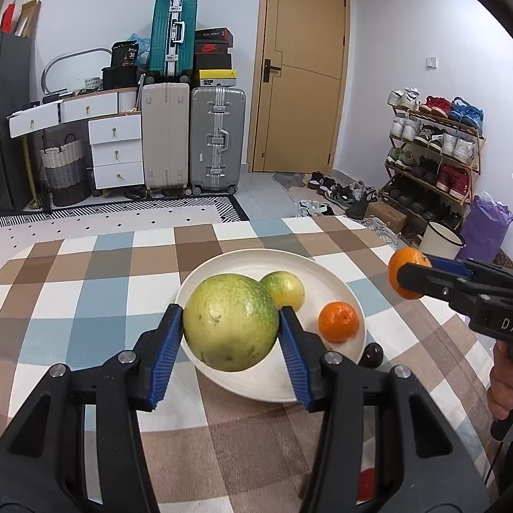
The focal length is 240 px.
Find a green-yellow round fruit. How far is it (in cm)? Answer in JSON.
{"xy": [231, 316], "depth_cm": 9.9}
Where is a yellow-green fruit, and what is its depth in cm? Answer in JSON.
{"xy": [286, 289], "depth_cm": 22.7}
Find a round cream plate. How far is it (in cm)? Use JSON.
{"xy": [264, 382], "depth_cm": 19.2}
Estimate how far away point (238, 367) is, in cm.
9.9
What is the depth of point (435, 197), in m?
1.192
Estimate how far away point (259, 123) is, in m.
2.015
